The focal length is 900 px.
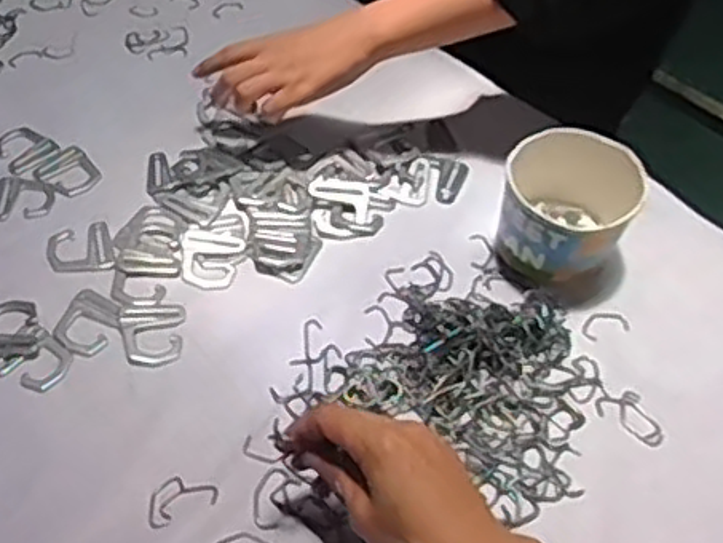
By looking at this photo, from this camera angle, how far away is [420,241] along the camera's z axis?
0.727 metres

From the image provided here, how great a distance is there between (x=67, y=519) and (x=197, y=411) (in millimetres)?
112

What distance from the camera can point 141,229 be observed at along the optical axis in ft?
2.284

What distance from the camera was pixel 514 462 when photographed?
60.6 centimetres

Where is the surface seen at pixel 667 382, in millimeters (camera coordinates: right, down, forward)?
(201, 75, 674)

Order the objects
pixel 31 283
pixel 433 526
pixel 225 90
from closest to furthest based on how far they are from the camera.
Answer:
pixel 433 526, pixel 31 283, pixel 225 90

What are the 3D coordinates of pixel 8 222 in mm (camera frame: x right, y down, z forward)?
(-287, -40, 689)

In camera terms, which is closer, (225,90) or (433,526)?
(433,526)

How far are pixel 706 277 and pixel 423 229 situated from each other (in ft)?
0.690

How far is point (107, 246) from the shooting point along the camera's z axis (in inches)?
26.83

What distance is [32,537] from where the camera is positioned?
0.522m

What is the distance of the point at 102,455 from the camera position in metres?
0.564

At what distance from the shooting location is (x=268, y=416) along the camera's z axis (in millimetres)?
600

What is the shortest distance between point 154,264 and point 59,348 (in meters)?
0.104

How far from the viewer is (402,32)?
71.6 cm

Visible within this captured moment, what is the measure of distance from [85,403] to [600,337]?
365mm

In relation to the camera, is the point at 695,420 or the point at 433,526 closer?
the point at 433,526

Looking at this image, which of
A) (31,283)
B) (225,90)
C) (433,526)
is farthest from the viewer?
(225,90)

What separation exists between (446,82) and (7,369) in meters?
0.508

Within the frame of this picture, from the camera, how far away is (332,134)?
0.795 meters

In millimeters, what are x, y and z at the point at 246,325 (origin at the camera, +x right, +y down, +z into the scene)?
(-86, 39, 650)

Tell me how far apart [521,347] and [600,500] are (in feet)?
0.365

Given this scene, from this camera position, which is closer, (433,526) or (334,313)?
(433,526)
